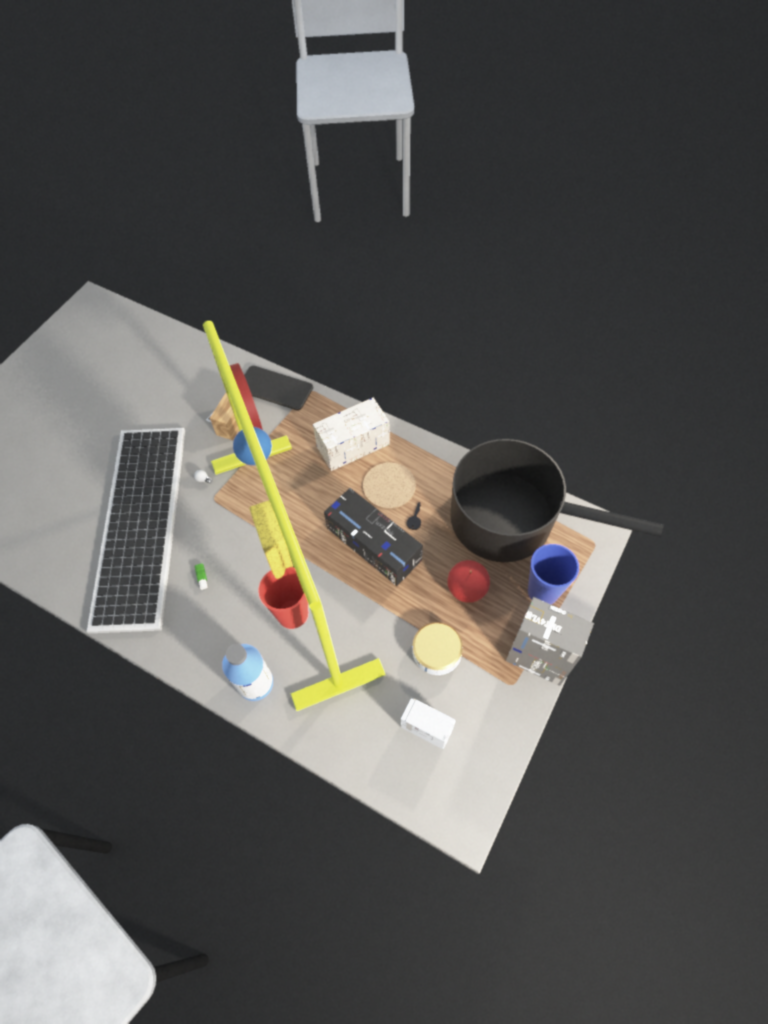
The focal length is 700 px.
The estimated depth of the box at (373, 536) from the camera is 4.1 feet.
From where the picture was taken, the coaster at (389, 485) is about 4.5 feet away.
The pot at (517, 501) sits 4.5 feet from the camera.
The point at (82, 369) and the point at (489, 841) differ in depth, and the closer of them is the point at (489, 841).
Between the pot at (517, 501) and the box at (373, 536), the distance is 1.0 feet.
